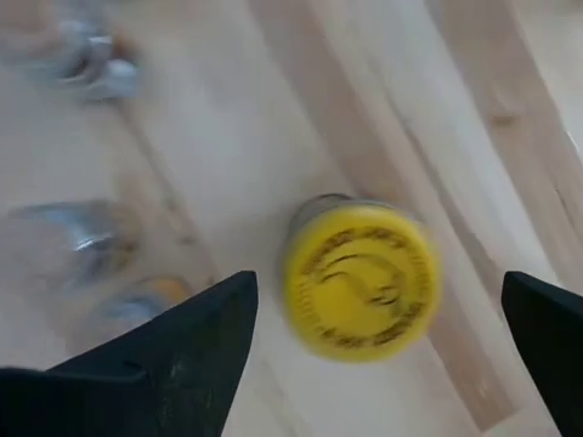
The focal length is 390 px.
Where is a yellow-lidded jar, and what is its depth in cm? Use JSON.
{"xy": [360, 279], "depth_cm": 11.6}
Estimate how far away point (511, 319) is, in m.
0.101
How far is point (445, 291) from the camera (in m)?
0.234
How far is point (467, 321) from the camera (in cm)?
23.8
